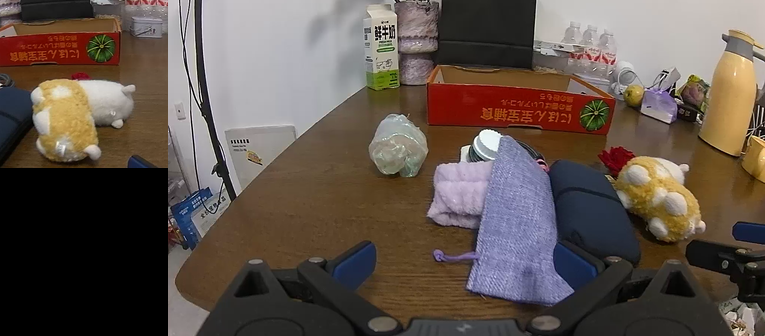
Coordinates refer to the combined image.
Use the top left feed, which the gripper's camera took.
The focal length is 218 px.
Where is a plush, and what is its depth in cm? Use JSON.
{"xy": [66, 122], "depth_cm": 18.7}
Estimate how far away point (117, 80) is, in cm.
37.3
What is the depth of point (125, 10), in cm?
70.4
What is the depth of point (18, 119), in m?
0.24
